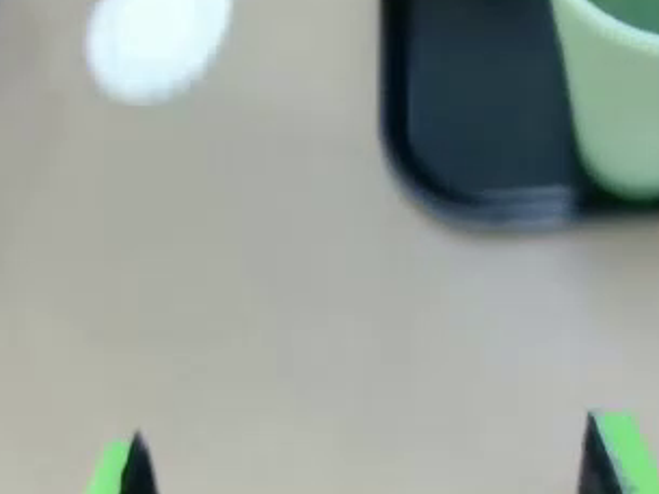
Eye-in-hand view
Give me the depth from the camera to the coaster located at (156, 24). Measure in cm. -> It's 46.0 centimetres away.
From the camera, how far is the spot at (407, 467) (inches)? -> Its depth is about 14.0 inches.
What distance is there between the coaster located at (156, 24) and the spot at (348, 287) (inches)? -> roughly 8.1 inches
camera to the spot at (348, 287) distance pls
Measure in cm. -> It's 38.7 centimetres away.
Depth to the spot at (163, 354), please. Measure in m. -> Maybe 0.405 metres.
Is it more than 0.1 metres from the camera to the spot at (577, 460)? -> Yep.
